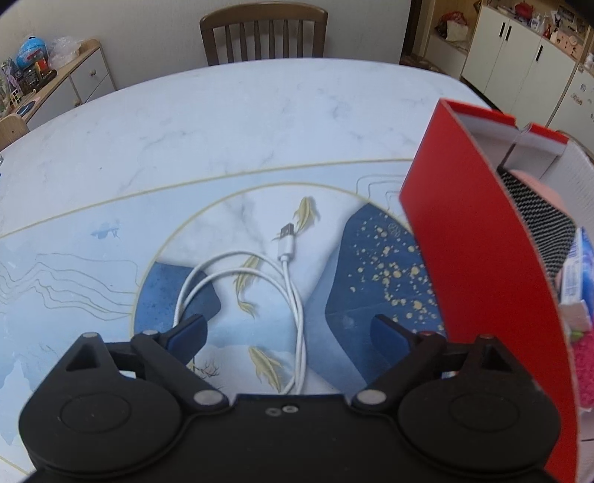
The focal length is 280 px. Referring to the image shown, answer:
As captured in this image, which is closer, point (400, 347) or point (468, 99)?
point (400, 347)

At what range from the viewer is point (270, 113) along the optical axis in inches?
11.66

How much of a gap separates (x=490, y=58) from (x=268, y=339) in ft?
7.693

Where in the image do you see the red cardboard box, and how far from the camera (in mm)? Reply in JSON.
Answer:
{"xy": [479, 268], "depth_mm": 132}

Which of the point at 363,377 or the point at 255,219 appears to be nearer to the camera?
the point at 363,377

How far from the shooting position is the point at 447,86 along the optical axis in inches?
14.73

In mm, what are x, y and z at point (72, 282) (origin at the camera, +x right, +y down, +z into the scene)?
(-202, 25, 187)

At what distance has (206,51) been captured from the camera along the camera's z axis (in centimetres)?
72.7

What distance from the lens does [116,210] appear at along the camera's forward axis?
225mm

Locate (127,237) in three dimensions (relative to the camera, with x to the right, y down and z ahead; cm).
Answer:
(-14.7, -1.5, 21.0)

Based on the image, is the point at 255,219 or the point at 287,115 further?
the point at 287,115

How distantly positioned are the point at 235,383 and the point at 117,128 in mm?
362

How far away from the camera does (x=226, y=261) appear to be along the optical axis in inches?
7.93

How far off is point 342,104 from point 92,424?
370 mm

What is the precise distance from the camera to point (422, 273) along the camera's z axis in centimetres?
19.9

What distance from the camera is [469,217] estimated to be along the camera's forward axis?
136 millimetres

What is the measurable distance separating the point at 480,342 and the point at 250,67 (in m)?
0.462

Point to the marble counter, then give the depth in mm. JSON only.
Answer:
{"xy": [223, 112], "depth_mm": 299}

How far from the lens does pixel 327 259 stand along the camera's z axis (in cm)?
20.4

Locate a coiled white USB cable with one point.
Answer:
(286, 282)
